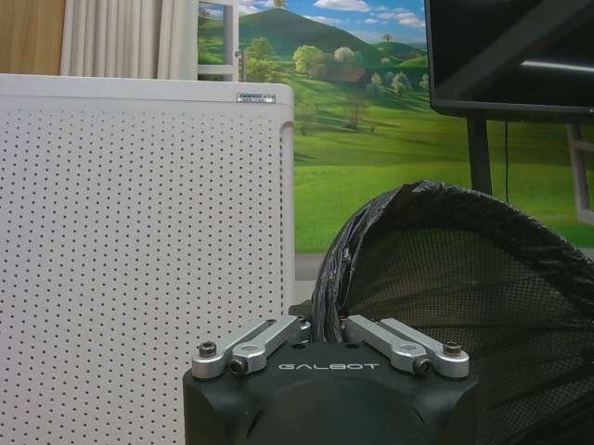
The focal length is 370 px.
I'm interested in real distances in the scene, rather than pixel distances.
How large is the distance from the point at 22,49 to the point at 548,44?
1.381m

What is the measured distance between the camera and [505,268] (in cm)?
27.9

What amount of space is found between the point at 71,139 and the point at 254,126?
312 mm

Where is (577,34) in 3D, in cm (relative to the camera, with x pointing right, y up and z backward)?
(81.2, 56.1, -105.1)

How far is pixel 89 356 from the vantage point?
57.9 centimetres

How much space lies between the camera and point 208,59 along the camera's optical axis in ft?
3.995

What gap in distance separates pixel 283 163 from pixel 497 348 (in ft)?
1.538

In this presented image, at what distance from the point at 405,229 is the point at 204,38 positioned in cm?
121.0

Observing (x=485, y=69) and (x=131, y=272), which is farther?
(x=485, y=69)

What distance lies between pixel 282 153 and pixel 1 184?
0.471m

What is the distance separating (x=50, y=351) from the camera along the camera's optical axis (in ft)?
1.886

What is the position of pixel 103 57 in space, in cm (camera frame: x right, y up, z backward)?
(-55.2, 48.6, -102.8)

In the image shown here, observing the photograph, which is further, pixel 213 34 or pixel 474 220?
pixel 213 34

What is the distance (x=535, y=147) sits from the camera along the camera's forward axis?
4.194 feet

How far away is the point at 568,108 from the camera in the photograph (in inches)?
40.26

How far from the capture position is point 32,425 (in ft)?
1.836

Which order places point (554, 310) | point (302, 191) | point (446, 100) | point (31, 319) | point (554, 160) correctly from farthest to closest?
1. point (554, 160)
2. point (302, 191)
3. point (446, 100)
4. point (31, 319)
5. point (554, 310)

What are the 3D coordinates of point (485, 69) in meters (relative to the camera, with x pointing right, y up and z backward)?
(0.520, 0.437, -1.001)

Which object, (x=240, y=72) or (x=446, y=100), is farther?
(x=240, y=72)

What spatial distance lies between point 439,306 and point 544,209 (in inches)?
48.18

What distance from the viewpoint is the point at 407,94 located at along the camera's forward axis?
1.263m

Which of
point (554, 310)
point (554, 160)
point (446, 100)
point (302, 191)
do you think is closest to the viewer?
point (554, 310)

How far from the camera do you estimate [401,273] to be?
0.935 feet
